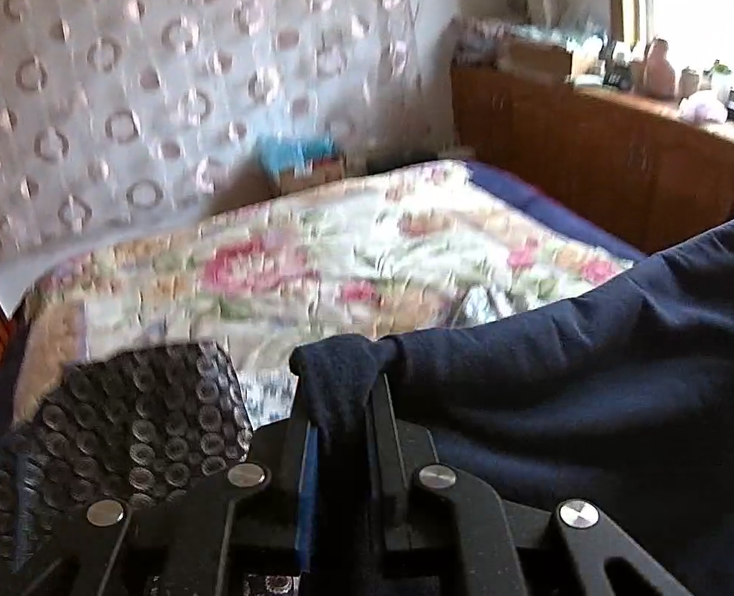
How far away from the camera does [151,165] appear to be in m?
1.713

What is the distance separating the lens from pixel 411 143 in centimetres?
215.6

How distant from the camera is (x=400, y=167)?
2.003m

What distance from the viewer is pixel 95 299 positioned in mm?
986

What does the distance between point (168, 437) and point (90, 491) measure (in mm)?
65

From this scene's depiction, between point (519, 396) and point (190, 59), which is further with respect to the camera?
point (190, 59)

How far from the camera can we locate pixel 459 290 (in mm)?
917

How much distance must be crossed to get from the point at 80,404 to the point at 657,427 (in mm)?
331

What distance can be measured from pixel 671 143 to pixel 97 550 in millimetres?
1647

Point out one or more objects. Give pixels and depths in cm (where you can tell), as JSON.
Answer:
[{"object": "bed", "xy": [325, 261], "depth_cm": 106.1}, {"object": "garment", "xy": [637, 365]}, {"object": "patterned cloth", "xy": [132, 417], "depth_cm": 27.3}]

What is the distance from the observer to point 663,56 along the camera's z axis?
50.63 inches

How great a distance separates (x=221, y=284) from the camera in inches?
39.76

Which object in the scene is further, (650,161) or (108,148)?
(108,148)

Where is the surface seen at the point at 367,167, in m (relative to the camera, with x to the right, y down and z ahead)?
(0.006, -0.573, 1.981)

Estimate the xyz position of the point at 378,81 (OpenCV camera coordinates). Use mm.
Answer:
(59, -984, 1942)

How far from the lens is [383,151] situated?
211.6 centimetres

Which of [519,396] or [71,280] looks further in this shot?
[71,280]

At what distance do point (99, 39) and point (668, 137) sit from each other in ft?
6.875
